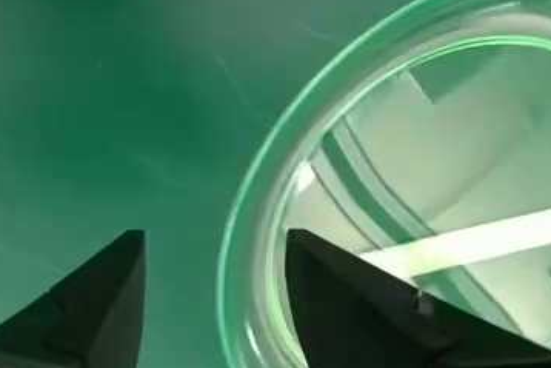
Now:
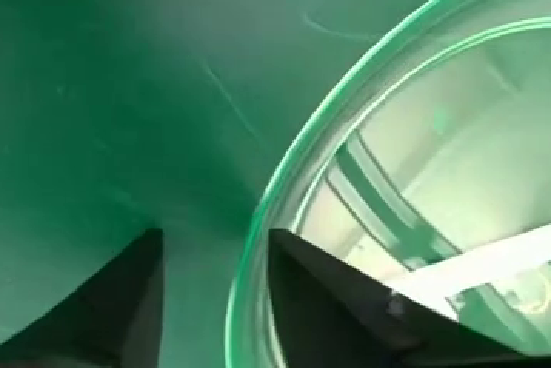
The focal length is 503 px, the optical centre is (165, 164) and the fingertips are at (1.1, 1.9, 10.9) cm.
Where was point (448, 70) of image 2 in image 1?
[419, 74]
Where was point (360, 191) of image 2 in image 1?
[338, 171]
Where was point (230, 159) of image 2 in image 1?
[232, 136]
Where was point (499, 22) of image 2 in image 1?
[465, 35]
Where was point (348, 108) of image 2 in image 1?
[331, 99]
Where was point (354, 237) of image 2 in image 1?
[329, 213]
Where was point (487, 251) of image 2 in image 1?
[458, 236]
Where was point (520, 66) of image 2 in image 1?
[484, 76]
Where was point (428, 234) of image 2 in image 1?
[402, 216]
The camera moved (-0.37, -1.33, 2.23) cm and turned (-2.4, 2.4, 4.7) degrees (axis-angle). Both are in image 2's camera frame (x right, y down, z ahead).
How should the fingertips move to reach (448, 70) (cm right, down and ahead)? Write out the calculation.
Same point in image 1: (419, 74)
Lens distortion: small
Corrected for the turn = (419, 74) rotated by (2.4, -2.4, -4.7) degrees = (386, 35)
Parallax in x = 386 - 448 = -62 px
Pixels from centre = 386 - 165 = 221 px
Depth = (focal length * move right - pixels from centre * move ahead) / parallax = (503 * (-0.37) - 221 * 2.23) / (-62) = (-186.11 - 492.83) / (-62) = -678.94 / (-62) = 11.0 cm
Right of the camera = (x - centre x) * depth / focal length = (448 - 165) * 11.0 / 503 = 6.2 cm
Down from the camera = (y - centre y) * depth / focal length = (70 - 164) * 11.0 / 503 = -2.1 cm
Offset = (right, down, depth) - fingertips = (6.2, -2.1, 11.0) - (1.1, 1.9, 10.9) = (5.1, -4.0, 0.1) cm
Between the fingers? no
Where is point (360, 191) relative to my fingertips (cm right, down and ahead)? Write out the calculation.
Same point in image 1: (338, 171)
Lens distortion: small
Corrected for the turn = (338, 171) rotated by (2.4, -2.4, -4.7) degrees = (314, 137)
Parallax in y = 137 - 191 = -54 px
Pixels from centre = 137 - 164 = -27 px
Depth = (focal length * move down - pixels from centre * move ahead) / parallax = (503 * (-1.33) - (-27) * 2.23) / (-54) = (-668.99 - (-60.21)) / (-54) = -608.78 / (-54) = 11.3 cm
Right of the camera = (x - centre x) * depth / focal length = (360 - 165) * 11.3 / 503 = 4.4 cm
Down from the camera = (y - centre y) * depth / focal length = (191 - 164) * 11.3 / 503 = 0.6 cm
Offset = (right, down, depth) - fingertips = (4.4, 0.6, 11.3) - (1.1, 1.9, 10.9) = (3.3, -1.3, 0.4) cm
Between the fingers? maybe
